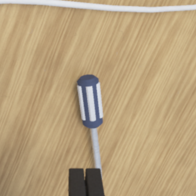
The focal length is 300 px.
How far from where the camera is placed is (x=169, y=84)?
1.058ft

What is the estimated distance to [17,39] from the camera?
0.226m

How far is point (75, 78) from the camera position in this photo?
0.864 ft

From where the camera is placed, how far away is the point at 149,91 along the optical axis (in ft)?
1.023

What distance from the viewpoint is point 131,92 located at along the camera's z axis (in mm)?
300

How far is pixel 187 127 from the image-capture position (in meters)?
0.360

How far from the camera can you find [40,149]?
0.270 meters

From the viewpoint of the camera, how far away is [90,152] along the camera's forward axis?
30.0 centimetres
